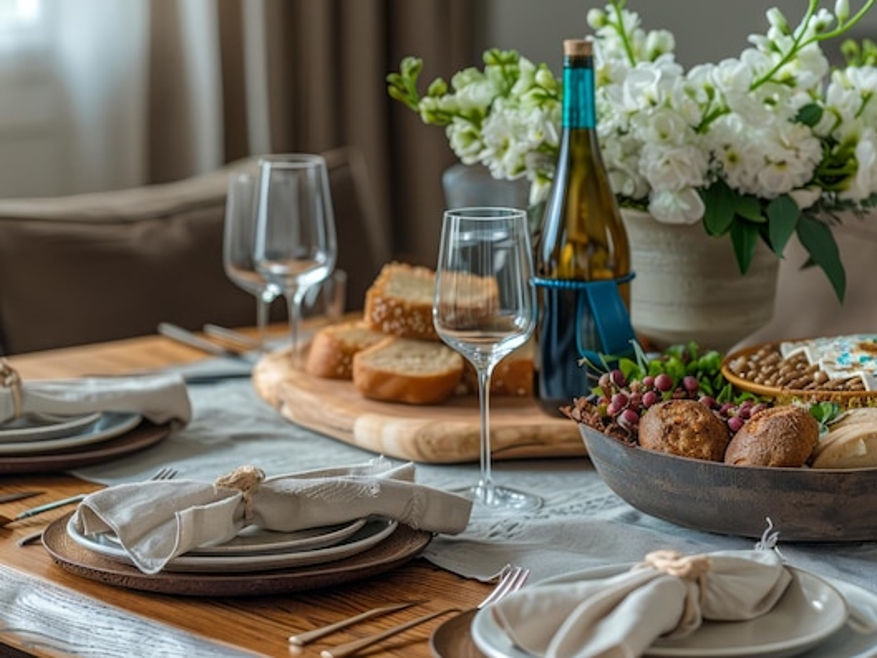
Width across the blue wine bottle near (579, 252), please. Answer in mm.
76 mm
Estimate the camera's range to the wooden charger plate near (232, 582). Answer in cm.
155.4 cm
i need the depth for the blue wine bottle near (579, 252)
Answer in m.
1.990 m
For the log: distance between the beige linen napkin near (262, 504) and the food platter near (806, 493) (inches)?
14.8 in
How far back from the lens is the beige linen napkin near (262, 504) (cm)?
160.8 cm
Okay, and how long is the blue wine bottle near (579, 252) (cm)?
30.2 cm
